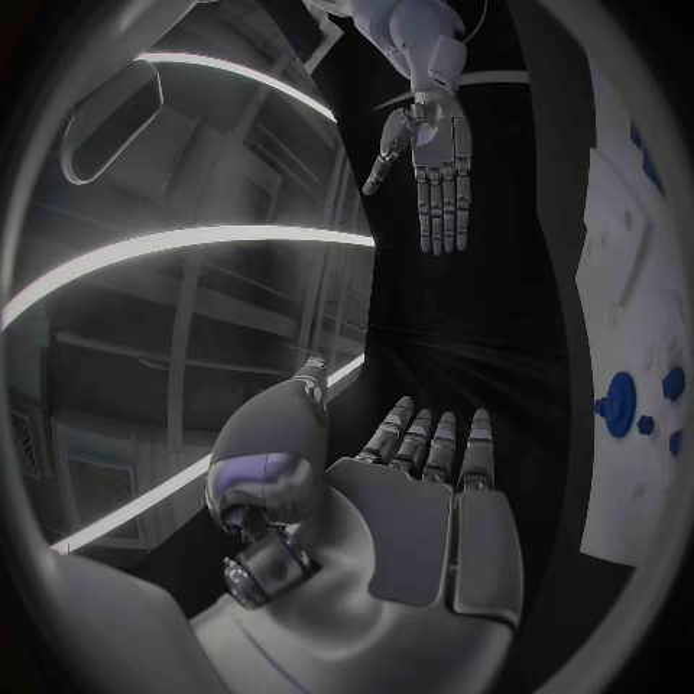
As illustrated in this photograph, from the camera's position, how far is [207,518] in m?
0.615
